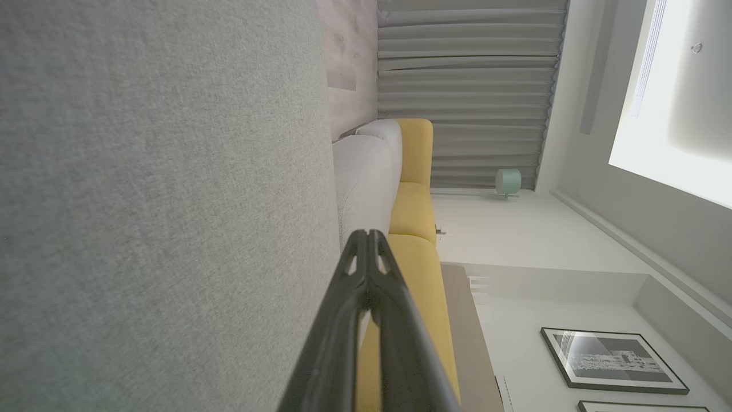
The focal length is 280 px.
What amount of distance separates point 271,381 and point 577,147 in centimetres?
395.8

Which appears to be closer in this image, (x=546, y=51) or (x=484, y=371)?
(x=484, y=371)

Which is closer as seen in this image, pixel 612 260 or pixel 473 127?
pixel 612 260

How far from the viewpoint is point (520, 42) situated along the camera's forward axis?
10.005 feet

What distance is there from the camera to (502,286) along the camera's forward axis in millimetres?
2053

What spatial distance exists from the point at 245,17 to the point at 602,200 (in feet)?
11.356

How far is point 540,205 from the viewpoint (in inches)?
124.80

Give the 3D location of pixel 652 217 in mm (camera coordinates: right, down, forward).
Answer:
(2243, -9, 2080)

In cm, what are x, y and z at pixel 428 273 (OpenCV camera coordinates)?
(31.2, 27.4, 139.2)

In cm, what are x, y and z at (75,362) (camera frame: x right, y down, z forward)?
(-10.8, 5.4, 9.7)

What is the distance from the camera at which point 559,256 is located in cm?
209.9

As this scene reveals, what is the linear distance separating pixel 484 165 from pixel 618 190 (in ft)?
4.833

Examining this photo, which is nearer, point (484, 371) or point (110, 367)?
point (110, 367)

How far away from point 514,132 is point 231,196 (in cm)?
393.3

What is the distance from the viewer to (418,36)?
3.191 metres

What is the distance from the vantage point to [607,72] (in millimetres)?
2677

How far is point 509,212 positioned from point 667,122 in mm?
1391

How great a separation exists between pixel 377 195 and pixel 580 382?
4.743 feet

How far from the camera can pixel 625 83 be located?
241.9cm

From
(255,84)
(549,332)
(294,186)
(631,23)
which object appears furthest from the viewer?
(631,23)

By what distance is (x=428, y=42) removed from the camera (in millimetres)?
3199

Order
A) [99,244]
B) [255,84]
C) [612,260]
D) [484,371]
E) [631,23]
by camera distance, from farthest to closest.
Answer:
[631,23]
[612,260]
[484,371]
[255,84]
[99,244]

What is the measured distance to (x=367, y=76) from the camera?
105.32 inches
